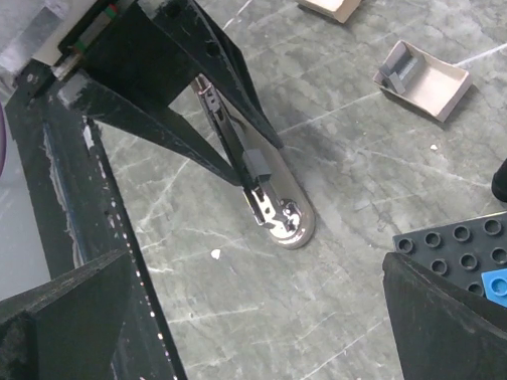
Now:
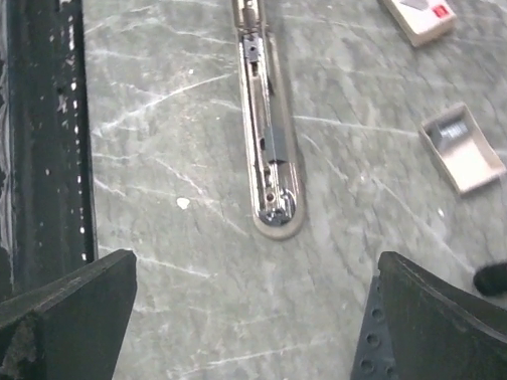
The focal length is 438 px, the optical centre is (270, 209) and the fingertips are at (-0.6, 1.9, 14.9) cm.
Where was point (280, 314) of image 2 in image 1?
[329, 315]
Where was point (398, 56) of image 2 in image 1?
[335, 39]
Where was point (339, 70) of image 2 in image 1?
[293, 79]
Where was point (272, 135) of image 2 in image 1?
[250, 158]
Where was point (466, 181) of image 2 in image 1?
[439, 106]
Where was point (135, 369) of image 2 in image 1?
out of view
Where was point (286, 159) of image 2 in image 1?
[273, 173]
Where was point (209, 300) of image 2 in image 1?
[265, 329]
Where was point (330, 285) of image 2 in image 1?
[362, 266]
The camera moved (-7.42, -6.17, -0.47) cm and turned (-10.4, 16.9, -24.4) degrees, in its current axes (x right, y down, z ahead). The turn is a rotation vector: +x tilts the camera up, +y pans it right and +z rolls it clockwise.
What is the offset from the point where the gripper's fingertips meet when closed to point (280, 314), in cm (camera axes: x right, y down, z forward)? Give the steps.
In image 1: (329, 315)
Lens distortion: small
Without the rotation = (329, 315) rotated by (10.4, -16.9, 24.4) degrees = (170, 224)
Disparity in x = 170 - 280 = -110 px
Pixels from centre = 170 - 270 = -100 px
Depth = (focal length * move right - pixels from centre * move ahead) / disparity = (438 * (-7.42) - (-100) * (-0.47)) / (-110) = (-3249.96 - 47) / (-110) = -3296.96 / (-110) = 30.0 cm
Right of the camera = (x - centre x) * depth / focal length = (280 - 270) * 30.0 / 438 = 0.7 cm
Down from the camera = (y - centre y) * depth / focal length = (314 - 209) * 30.0 / 438 = 7.2 cm
Offset = (right, down, depth) - fingertips = (0.7, 7.2, 30.0) - (-0.6, 1.9, 14.9) = (1.3, 5.3, 15.1) cm
Between the fingers? no
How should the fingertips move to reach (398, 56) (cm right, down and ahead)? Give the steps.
In image 1: (335, 39)
Lens distortion: small
Without the rotation = (335, 39) rotated by (10.4, -16.9, 24.4) degrees = (295, -34)
Disparity in x = 295 - 398 = -103 px
Pixels from centre = 295 - 270 = 25 px
Depth = (focal length * move right - pixels from centre * move ahead) / disparity = (438 * (-7.42) - 25 * (-0.47)) / (-103) = (-3249.96 - (-11.75)) / (-103) = -3238.21 / (-103) = 31.4 cm
Right of the camera = (x - centre x) * depth / focal length = (398 - 270) * 31.4 / 438 = 9.2 cm
Down from the camera = (y - centre y) * depth / focal length = (56 - 209) * 31.4 / 438 = -11.0 cm
Offset = (right, down, depth) - fingertips = (9.2, -11.0, 31.4) - (-0.6, 1.9, 14.9) = (9.8, -12.9, 16.5) cm
Between the fingers? no
